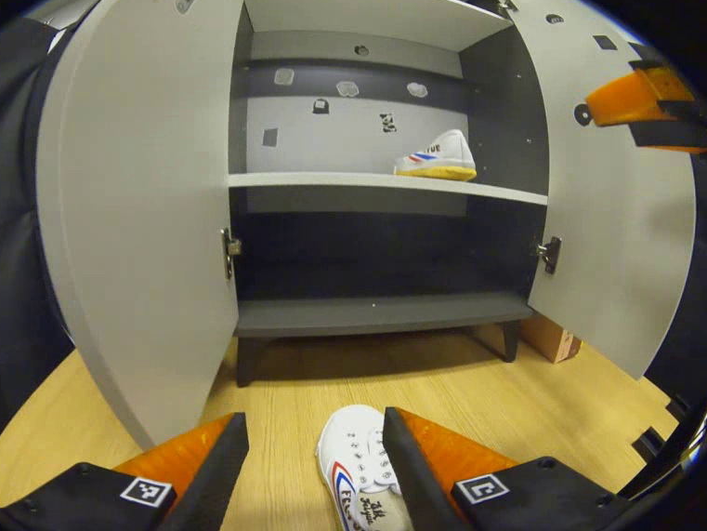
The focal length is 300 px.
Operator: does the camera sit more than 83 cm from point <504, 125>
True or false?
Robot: False.
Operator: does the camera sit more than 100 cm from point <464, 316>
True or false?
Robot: False.
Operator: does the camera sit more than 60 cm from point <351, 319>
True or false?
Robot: False.
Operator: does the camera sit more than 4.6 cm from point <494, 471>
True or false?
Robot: True.
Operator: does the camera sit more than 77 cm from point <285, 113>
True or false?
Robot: False.
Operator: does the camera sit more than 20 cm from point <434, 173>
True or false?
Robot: True.
